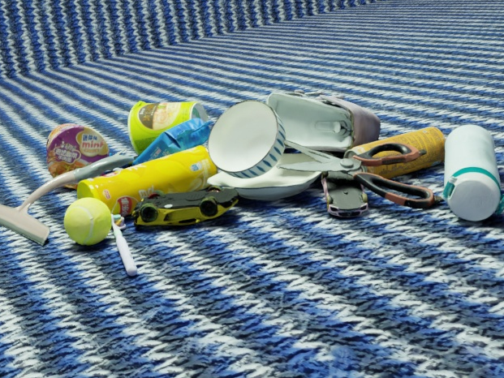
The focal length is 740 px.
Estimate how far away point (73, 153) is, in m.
1.28
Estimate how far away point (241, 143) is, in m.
1.06
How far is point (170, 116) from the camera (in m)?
1.32
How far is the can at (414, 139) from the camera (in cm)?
108.7
